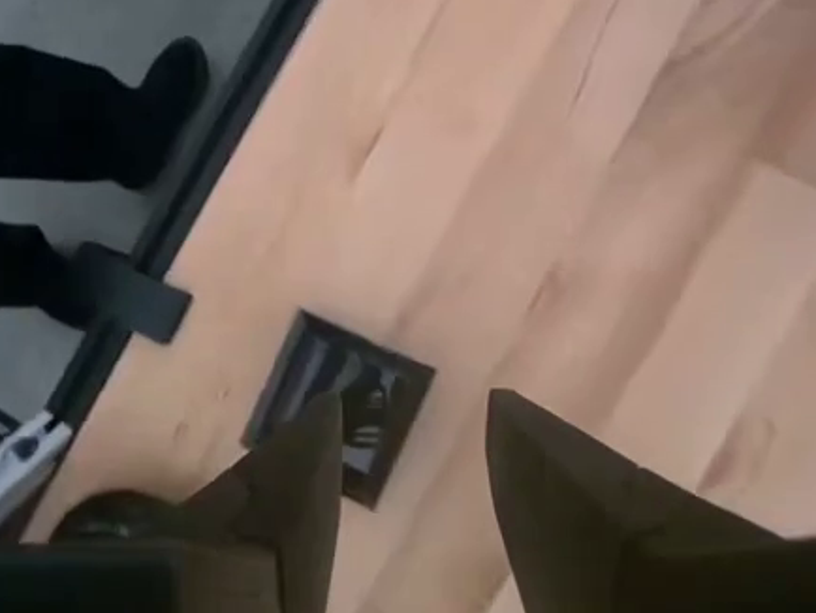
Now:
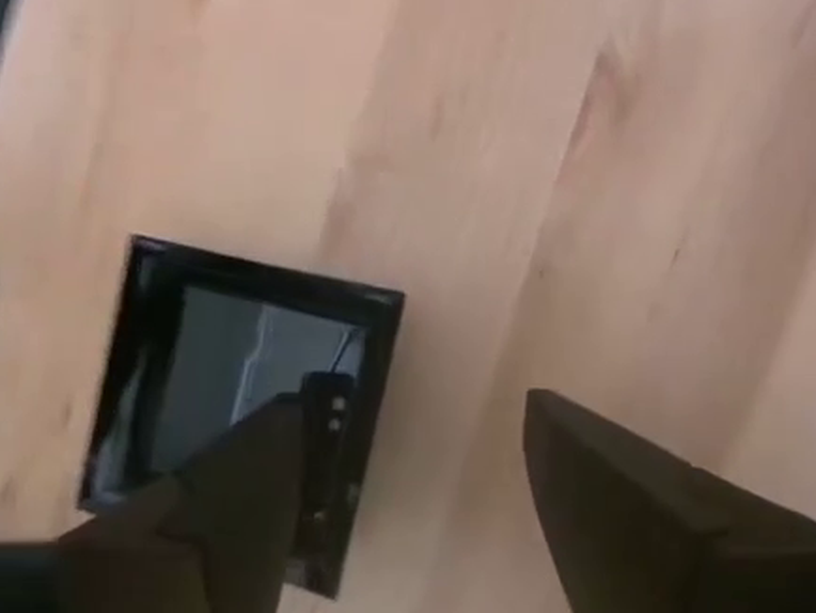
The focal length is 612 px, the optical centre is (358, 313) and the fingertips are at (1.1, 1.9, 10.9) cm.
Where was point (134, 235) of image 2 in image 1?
[300, 308]
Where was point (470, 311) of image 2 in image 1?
[464, 380]
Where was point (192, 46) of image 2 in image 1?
[341, 203]
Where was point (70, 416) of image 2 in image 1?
[227, 394]
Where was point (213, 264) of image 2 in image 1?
[335, 330]
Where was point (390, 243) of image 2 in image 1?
[428, 338]
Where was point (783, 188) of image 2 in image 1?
[621, 350]
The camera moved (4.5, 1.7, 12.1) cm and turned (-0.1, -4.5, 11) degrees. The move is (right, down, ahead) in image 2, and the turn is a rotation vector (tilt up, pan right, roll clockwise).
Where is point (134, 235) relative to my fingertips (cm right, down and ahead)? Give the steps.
Same point in image 1: (300, 308)
Lens distortion: small
Corrected for the turn = (300, 308) rotated by (0.1, 4.5, -11) degrees = (348, 313)
Shift in x = 348 − 134 = 214 px
Pixels from centre = 348 − 358 = -10 px
Depth = (focal length × move right − pixels from centre × move ahead) ÷ shift = (612 × 4.5 − (-10) × 12.1) ÷ 214 = (2754 − (-121)) ÷ 214 = 2875 ÷ 214 = 13.4 cm
Right of the camera = (x − centre x) × depth ÷ focal length = (134 − 358) × 13.4 ÷ 612 = -4.9 cm
Down from the camera = (y − centre y) × depth ÷ focal length = (235 − 313) × 13.4 ÷ 612 = -1.7 cm
Offset = (right, down, depth) − fingertips = (-4.9, -1.7, 13.4) − (1.1, 1.9, 10.9) = (-6.0, -3.6, 2.5) cm
Is that point where the fingertips would close? no
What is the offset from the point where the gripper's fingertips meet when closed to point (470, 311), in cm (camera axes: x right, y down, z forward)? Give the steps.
Same point in image 1: (464, 380)
Lens distortion: small
Corrected for the turn = (464, 380) rotated by (0.1, 4.5, -11) degrees = (525, 354)
Shift in x = 525 − 470 = 55 px
Pixels from centre = 525 − 358 = 167 px
Depth = (focal length × move right − pixels from centre × move ahead) ÷ shift = (612 × 4.5 − 167 × 12.1) ÷ 55 = (2754 − 2020.7) ÷ 55 = 733.3 ÷ 55 = 13.3 cm
Right of the camera = (x − centre x) × depth ÷ focal length = (470 − 358) × 13.3 ÷ 612 = 2.4 cm
Down from the camera = (y − centre y) × depth ÷ focal length = (311 − 313) × 13.3 ÷ 612 = 0.0 cm
Offset = (right, down, depth) − fingertips = (2.4, 0.0, 13.3) − (1.1, 1.9, 10.9) = (1.3, -1.9, 2.4) cm
Is that point where the fingertips would close? no
